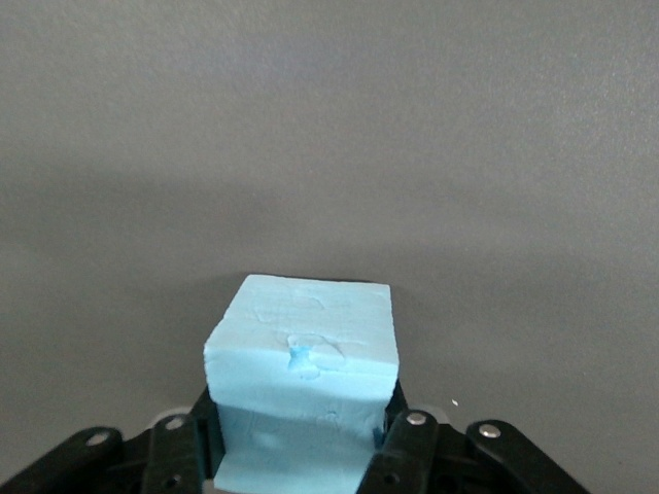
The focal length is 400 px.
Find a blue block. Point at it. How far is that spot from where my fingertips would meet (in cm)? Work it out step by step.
Where the fingertips would meet: pixel (307, 402), depth ≈ 16.4 cm
Blue block: pixel (301, 355), depth ≈ 12.0 cm
Ahead = object depth - fingertip depth = 12.0 - 16.4 = -4.4 cm
Right of the fingertips ≈ 0.1 cm
Down from the fingertips ≈ -3.1 cm
Total distance = √(ahead² + right² + down²) = √((-4.4)² + 0.1² + (-3.1)²) = 5.4 cm
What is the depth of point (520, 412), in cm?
18.9
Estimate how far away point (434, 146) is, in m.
0.16
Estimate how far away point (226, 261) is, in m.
0.18
